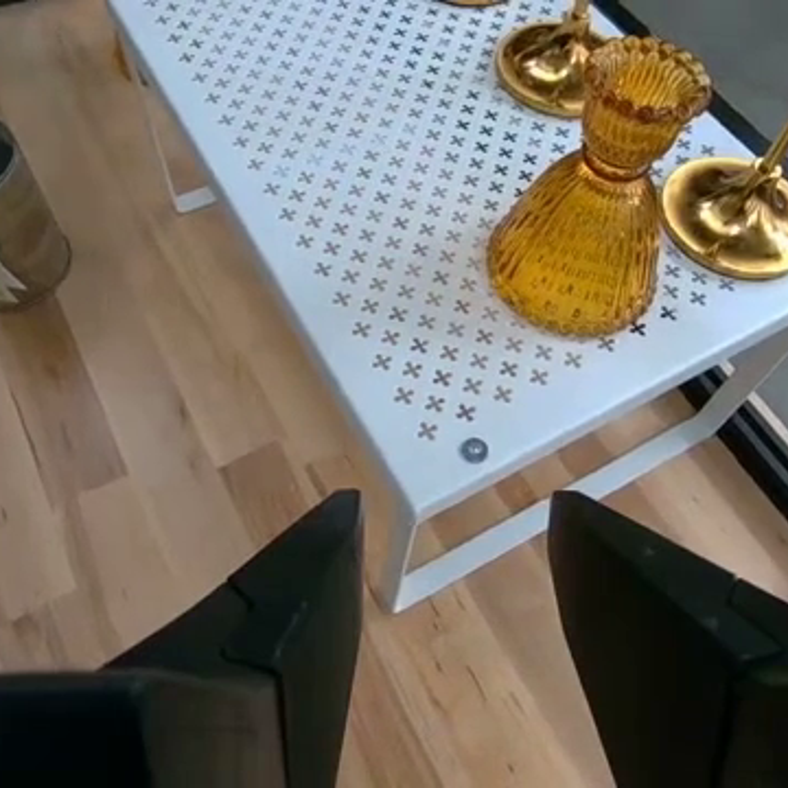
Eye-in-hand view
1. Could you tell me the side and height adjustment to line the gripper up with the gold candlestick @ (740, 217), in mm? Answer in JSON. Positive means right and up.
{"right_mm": 128, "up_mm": 22}
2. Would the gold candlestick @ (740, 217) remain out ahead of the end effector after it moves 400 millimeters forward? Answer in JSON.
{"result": false}
